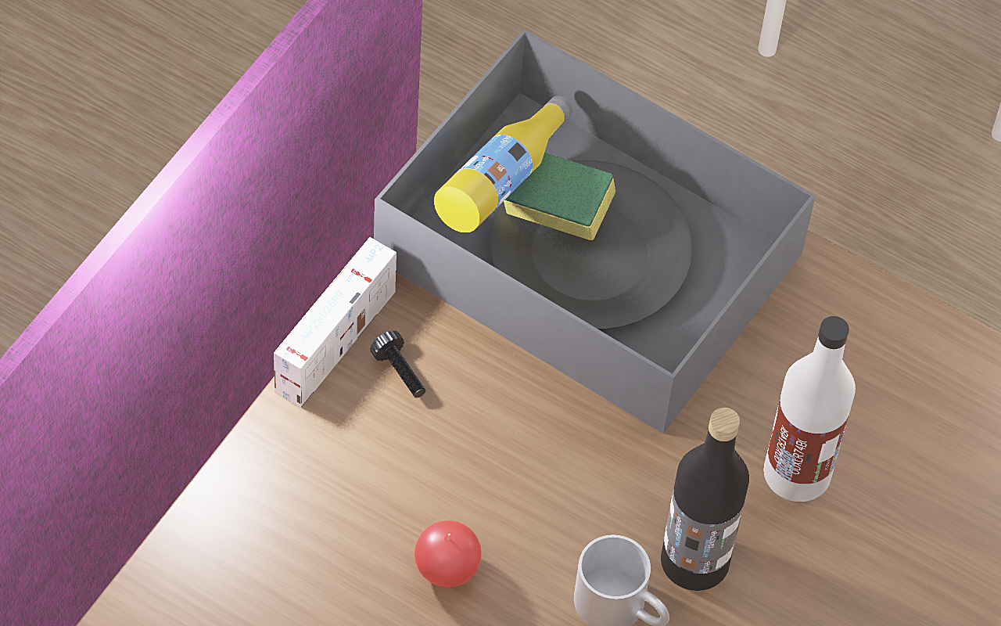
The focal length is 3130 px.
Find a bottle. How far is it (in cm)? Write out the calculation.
Pixel: (499, 167)
Opposite edges: (487, 143), (524, 179)
Size in the image = √((524 - 487)² + (179 - 143)²) = 52 px
Physical size ≈ 5.8 cm
Depth = focal length × physical size / size in the image = 3130 × 5.8 / 52 = 349.1 cm
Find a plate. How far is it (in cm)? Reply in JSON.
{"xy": [607, 264], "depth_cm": 362.3}
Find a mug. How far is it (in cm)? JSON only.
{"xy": [615, 584], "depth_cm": 340.4}
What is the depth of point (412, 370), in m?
3.52
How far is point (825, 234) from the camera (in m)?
4.64
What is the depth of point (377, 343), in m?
3.52
